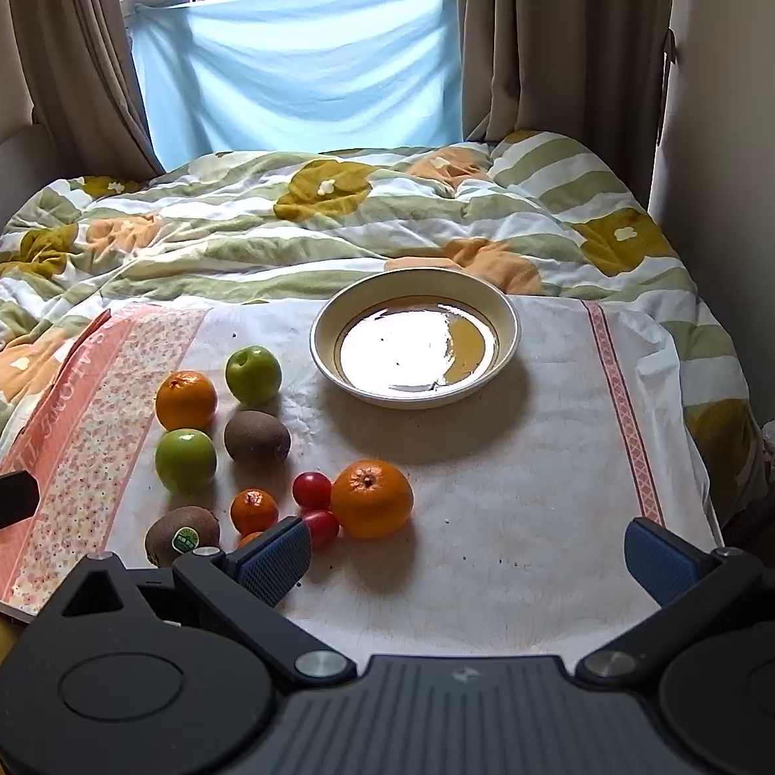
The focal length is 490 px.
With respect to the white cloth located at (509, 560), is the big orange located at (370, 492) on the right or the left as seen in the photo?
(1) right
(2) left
2
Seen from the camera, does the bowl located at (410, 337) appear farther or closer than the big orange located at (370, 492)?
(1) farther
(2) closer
1
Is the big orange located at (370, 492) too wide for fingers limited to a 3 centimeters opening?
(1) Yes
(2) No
1
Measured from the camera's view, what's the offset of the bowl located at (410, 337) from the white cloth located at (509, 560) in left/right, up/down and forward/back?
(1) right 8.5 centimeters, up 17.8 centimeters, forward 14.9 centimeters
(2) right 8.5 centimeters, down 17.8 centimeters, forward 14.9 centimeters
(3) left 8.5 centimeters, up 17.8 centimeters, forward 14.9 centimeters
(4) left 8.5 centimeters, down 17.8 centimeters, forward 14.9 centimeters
3
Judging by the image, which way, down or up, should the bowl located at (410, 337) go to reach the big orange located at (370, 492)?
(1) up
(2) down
2
